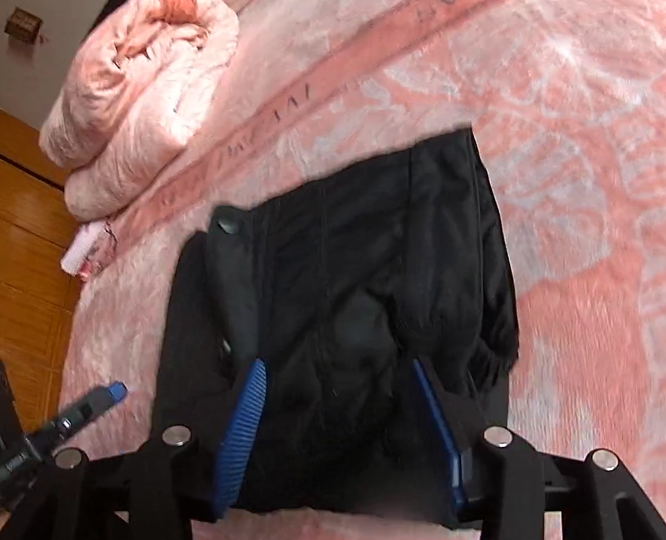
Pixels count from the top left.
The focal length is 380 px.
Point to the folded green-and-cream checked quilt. This photo doesn't show any folded green-and-cream checked quilt.
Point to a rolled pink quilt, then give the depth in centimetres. (138, 86), 71.8 cm
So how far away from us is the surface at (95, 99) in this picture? 65.2 cm
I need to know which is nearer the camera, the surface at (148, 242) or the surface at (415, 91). the surface at (415, 91)
